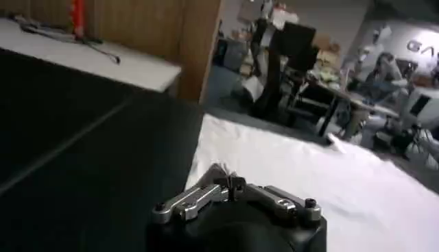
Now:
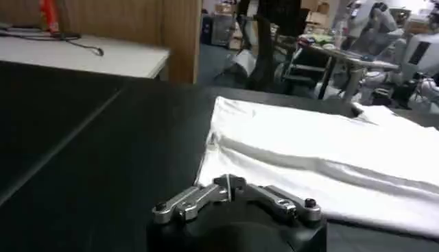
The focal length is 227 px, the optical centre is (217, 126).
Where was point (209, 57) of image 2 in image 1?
[219, 78]
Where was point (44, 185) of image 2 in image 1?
[49, 175]
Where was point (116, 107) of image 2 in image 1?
[125, 114]
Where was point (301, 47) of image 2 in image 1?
[307, 82]
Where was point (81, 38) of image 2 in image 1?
[103, 44]
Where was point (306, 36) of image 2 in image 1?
[314, 72]
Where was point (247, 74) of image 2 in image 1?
[253, 100]
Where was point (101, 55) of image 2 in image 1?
[117, 63]
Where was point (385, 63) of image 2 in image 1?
[386, 110]
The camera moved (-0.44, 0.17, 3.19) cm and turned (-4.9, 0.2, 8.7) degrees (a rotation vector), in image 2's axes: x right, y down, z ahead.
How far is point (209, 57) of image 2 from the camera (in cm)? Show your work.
Match in image 1: (219, 78)
Lens distortion: small
With the camera's turn undone = (219, 78) rotated by (4.9, -0.2, -8.7) degrees = (209, 58)
Disparity in y = 58 - 57 = 1 px, too small to triangulate
Depth ~ 488.5 cm
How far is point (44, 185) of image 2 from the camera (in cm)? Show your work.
Match in image 1: (49, 175)
Lens distortion: small
With the camera's turn undone = (49, 175) rotated by (4.9, -0.2, -8.7) degrees = (59, 179)
Disparity in x = 59 - 44 = 15 px
Pixels from centre = 59 - 217 = -158 px
Depth = (focal length * move right - pixels from centre * move ahead) / disparity = (227 * (-0.44) - (-158) * 3.19) / 15 = (-99.88 - (-504.02)) / 15 = 404.14 / 15 = 26.9 cm
